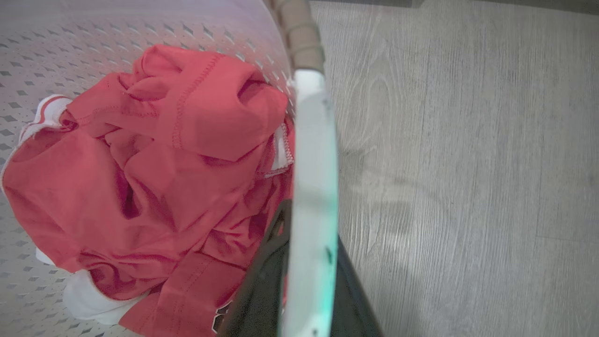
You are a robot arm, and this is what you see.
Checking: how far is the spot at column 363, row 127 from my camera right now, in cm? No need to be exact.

About 35 centimetres.

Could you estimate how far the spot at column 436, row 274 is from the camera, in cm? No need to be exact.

About 32 centimetres.

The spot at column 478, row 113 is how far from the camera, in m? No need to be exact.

About 0.34 metres.

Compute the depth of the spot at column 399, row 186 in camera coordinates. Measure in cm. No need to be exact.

About 34 centimetres.

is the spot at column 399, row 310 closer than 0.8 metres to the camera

Yes.

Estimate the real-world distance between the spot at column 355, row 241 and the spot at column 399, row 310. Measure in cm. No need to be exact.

About 11 centimetres.

